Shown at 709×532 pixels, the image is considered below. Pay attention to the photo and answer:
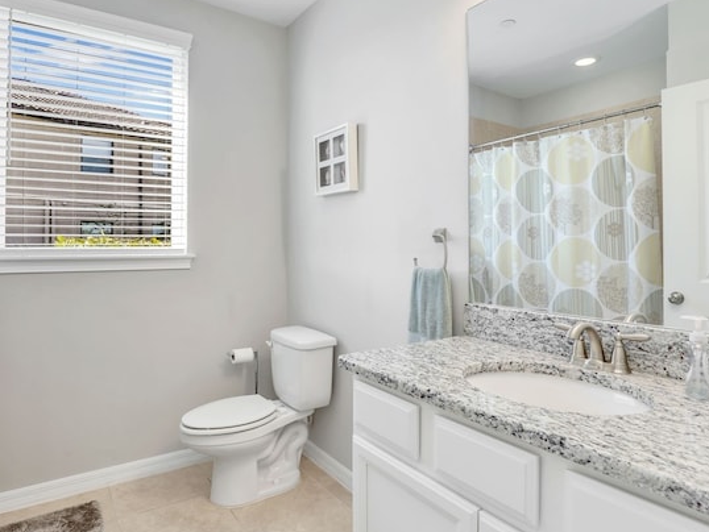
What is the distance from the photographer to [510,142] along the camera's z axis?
4.99 feet

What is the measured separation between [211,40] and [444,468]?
250cm

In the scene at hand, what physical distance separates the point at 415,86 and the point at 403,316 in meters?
0.97

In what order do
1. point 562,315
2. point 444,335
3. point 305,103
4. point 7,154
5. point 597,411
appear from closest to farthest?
point 597,411 < point 562,315 < point 444,335 < point 7,154 < point 305,103

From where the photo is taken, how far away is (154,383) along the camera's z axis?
243 centimetres

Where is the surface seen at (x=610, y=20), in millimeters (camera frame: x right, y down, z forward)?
(739, -709, 1258)

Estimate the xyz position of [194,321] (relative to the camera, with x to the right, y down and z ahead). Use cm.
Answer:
(-89, 31, 252)

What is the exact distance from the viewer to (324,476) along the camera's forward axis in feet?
7.90

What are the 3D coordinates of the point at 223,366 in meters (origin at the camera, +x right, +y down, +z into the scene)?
(-0.75, 0.57, 2.61)

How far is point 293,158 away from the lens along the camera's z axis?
107 inches

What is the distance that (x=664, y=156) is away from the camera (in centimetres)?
113

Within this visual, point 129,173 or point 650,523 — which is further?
point 129,173

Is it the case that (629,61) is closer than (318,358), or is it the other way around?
(629,61)

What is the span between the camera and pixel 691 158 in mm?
1077

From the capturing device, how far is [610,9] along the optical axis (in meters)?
1.26

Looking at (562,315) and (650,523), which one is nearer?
(650,523)

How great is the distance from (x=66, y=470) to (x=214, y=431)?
88 cm

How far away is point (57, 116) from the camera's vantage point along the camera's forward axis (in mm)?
2172

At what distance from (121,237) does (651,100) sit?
2.35m

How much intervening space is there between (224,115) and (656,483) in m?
2.54

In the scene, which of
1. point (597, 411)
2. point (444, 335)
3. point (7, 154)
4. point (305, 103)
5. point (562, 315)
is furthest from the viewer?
point (305, 103)

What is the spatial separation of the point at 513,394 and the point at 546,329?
0.25m

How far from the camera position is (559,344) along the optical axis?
1354 mm
